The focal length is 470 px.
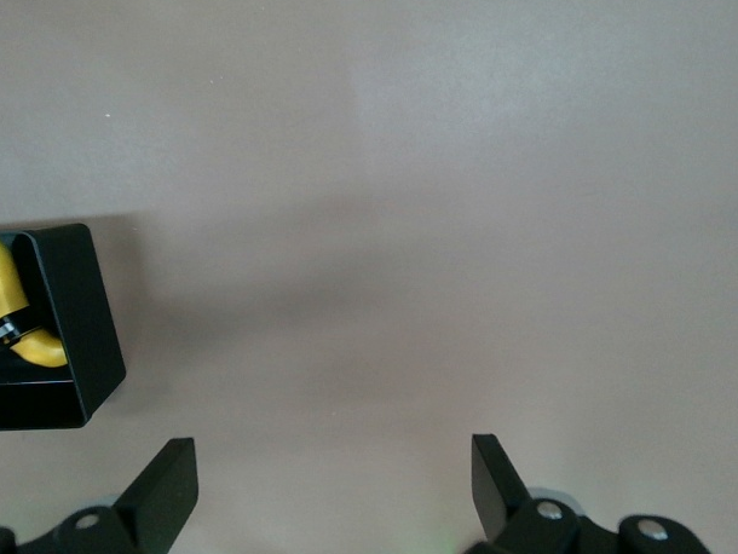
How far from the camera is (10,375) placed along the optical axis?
648mm

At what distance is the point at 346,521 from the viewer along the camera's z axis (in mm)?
703

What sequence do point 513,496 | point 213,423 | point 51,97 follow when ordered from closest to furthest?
point 513,496 < point 51,97 < point 213,423

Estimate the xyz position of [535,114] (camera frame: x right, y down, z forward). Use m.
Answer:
(0.181, -0.177, 0.508)

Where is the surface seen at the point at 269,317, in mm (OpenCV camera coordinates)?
(-130, 53, 611)

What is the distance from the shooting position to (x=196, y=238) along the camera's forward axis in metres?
0.587

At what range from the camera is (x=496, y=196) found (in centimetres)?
53.8

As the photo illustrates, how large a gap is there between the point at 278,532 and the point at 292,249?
1.494 feet

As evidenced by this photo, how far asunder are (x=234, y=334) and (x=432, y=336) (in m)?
0.262

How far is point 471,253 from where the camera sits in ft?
1.842

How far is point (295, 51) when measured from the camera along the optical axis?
1.674 ft

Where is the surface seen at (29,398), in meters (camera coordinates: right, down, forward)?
(-0.463, 0.166, 0.630)

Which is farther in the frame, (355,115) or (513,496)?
(355,115)

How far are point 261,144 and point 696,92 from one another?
1.553 feet

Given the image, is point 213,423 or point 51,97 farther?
point 213,423

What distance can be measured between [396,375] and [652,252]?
343mm

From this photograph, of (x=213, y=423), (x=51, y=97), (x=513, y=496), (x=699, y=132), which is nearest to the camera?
(x=513, y=496)

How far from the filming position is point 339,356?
0.619 metres

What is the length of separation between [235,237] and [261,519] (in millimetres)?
444

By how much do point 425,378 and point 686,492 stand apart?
0.392 m

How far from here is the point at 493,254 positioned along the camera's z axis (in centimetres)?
55.9

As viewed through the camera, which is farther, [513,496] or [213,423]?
[213,423]

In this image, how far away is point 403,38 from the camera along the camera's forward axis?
0.497 metres
